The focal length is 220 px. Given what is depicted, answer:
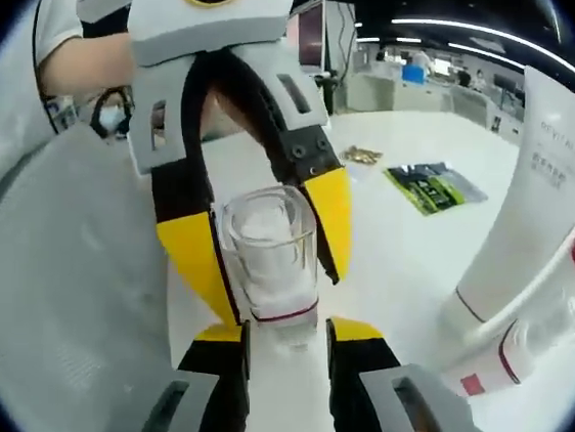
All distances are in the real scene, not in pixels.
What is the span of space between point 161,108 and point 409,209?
26.9cm

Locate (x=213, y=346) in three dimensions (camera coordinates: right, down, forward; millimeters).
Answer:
(-31, 53, 74)

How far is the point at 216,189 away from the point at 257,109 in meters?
0.25

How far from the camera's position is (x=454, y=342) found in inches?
4.44

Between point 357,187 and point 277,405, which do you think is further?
point 357,187

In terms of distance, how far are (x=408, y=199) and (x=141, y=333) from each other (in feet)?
1.14

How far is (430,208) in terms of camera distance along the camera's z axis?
0.783 feet

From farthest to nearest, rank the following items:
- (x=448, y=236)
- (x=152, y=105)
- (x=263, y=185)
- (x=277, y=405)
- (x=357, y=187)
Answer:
(x=263, y=185) > (x=357, y=187) > (x=448, y=236) > (x=277, y=405) > (x=152, y=105)

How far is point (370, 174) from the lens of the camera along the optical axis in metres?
0.31

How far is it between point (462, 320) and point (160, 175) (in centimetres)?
23.0

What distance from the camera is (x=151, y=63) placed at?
0.07 m

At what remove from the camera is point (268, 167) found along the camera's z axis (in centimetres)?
36.0

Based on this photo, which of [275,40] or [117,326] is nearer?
[275,40]

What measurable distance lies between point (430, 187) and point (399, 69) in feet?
10.28

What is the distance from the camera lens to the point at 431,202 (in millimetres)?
247

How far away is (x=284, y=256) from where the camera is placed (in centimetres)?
7.1

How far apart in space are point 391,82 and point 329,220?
3.52 m

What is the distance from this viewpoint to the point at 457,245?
18.7 centimetres

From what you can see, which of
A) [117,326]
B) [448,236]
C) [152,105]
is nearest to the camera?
[152,105]

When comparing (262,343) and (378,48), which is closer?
(262,343)

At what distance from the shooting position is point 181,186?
72 mm

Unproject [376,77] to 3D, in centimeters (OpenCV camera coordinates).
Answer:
(137.6, -219.8, 269.9)

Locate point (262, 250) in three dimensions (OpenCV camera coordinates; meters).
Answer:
(-0.008, 0.011, 0.069)
